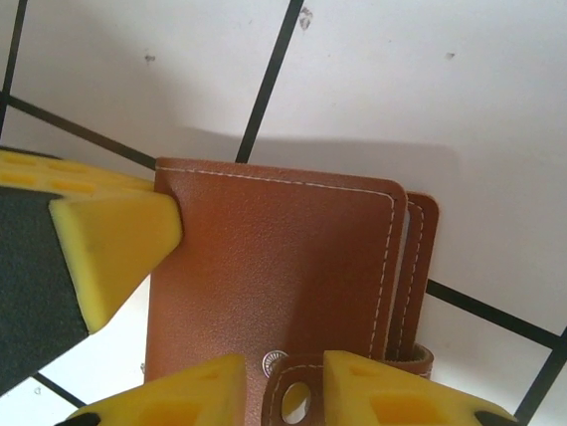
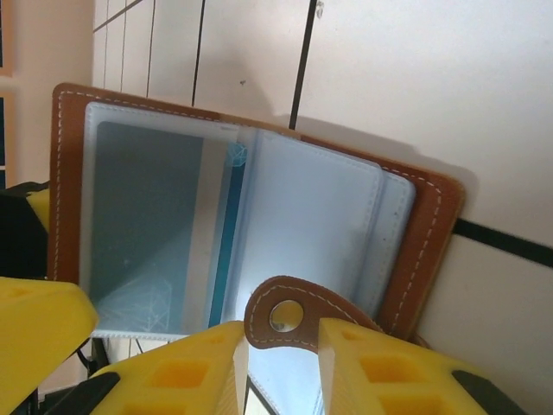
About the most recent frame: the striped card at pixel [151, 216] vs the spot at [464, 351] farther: the striped card at pixel [151, 216]
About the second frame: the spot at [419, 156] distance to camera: 9 cm
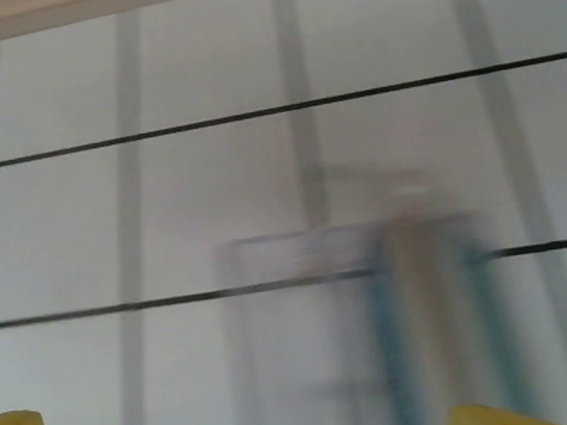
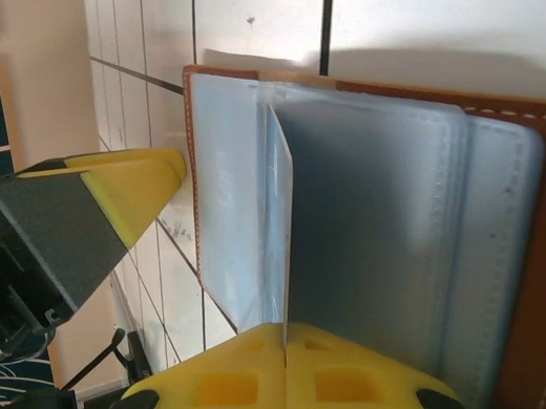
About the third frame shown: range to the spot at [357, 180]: 29 cm
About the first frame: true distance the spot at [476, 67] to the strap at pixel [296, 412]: 10 cm
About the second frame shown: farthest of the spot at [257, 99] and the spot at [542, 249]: the spot at [257, 99]
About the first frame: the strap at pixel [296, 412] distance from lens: 9 cm
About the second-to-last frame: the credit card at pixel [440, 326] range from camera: 25 cm
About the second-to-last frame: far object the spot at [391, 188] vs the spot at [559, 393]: the spot at [391, 188]
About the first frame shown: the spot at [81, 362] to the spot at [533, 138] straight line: 17 cm
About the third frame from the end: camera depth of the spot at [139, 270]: 13 cm
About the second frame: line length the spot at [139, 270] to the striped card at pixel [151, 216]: 2 cm
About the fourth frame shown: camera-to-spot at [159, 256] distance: 32 cm
